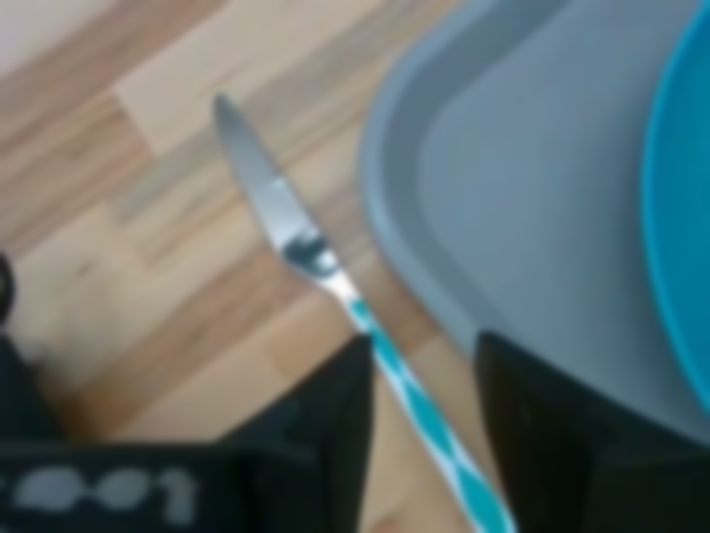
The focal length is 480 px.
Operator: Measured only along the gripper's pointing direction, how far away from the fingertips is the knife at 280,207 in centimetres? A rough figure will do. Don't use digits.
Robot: Ten centimetres
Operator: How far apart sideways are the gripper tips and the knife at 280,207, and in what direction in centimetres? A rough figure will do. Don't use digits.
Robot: Left: six centimetres
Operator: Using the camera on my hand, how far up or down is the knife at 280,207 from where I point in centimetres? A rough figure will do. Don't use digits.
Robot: Up: one centimetre
